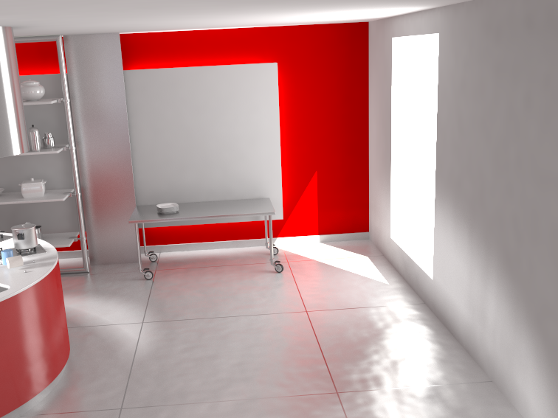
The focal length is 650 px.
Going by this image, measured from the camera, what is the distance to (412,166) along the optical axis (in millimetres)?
7049

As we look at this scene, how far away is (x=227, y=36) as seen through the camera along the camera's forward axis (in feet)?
24.6

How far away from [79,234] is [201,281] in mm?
1923

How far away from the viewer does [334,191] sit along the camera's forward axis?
26.5 feet

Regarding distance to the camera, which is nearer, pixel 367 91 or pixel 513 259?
pixel 513 259

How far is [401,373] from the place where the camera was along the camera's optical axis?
481 centimetres

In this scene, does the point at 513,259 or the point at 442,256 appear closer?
the point at 513,259

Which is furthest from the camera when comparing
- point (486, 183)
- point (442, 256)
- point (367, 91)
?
point (367, 91)

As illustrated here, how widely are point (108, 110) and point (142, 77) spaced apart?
1.74 ft

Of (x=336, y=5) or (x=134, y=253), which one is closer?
(x=336, y=5)

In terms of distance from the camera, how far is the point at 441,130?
213 inches

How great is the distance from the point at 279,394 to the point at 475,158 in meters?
2.18

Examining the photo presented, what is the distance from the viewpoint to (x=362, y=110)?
7.87 metres

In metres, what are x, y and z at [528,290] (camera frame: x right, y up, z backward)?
(1.52, -0.50, -4.05)

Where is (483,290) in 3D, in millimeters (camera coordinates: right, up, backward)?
(1458, -582, -4739)

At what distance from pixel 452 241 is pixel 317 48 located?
3289 millimetres

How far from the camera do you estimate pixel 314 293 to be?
21.2ft

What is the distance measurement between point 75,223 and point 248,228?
2.06 meters

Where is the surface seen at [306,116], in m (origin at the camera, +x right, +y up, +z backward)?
(0.32, 1.10, -7.81)

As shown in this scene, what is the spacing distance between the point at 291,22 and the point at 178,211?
2.32m

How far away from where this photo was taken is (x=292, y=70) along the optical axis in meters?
7.68

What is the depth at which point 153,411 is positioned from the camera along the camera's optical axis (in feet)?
14.3

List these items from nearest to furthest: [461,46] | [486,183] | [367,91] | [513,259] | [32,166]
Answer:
[513,259]
[486,183]
[461,46]
[32,166]
[367,91]
